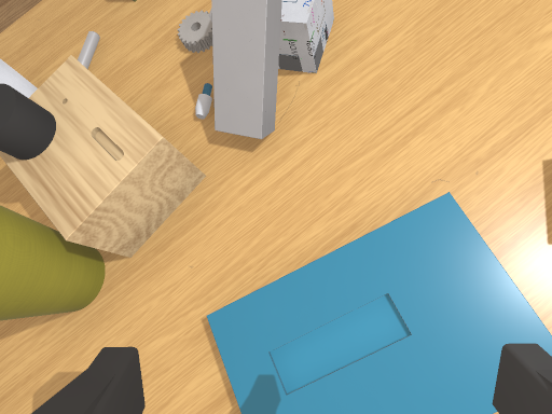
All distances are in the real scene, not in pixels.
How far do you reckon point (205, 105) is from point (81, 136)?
11.0 centimeters
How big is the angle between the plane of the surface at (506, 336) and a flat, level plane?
0°
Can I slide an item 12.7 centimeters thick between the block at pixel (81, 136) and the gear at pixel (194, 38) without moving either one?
no
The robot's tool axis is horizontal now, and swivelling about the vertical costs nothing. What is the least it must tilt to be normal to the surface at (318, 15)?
0°
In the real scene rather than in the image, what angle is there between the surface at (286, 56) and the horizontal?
90°
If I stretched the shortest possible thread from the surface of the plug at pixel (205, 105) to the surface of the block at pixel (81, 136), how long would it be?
3.5 centimeters
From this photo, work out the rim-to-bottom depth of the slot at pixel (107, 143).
0.5 centimeters
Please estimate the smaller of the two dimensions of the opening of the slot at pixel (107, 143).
0.9 centimeters
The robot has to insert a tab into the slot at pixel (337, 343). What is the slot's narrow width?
2.9 centimeters
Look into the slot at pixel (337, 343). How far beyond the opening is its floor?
0.4 centimeters
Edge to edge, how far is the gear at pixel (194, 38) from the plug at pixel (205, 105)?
4.6 centimeters
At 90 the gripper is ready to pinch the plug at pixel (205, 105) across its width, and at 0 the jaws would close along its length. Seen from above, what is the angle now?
79°
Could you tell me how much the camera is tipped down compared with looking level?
68°
